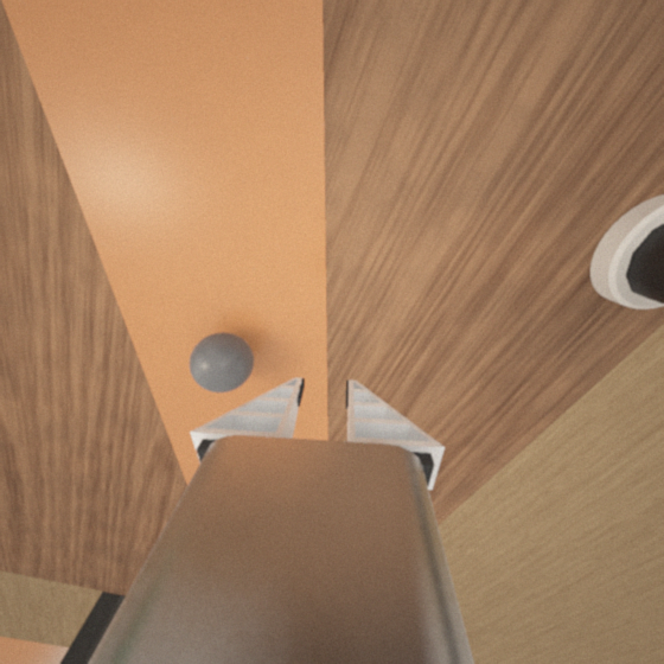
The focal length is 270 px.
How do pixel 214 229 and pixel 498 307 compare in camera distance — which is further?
pixel 498 307

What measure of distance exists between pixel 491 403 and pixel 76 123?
0.450m

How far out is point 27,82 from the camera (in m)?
0.188

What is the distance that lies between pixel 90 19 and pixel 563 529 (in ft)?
7.997

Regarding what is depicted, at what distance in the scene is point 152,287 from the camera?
25.3cm

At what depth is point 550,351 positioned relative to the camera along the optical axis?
0.276 meters

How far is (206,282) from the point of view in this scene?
9.84 inches

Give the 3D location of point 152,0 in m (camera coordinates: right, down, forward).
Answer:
(-0.112, -0.206, 0.168)

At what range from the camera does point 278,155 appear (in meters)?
0.204

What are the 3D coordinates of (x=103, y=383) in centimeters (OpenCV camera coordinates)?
(-25.9, 5.9, 30.7)

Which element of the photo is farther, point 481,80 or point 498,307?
point 498,307

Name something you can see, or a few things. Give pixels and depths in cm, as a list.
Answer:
- ball (221,362): 22.9 cm

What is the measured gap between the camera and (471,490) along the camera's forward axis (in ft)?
1.243

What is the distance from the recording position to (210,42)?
176 millimetres

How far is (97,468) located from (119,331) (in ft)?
0.790

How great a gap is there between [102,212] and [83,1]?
12.6cm

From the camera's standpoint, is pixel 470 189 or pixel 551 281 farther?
pixel 551 281

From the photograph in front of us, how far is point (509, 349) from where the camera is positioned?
276mm
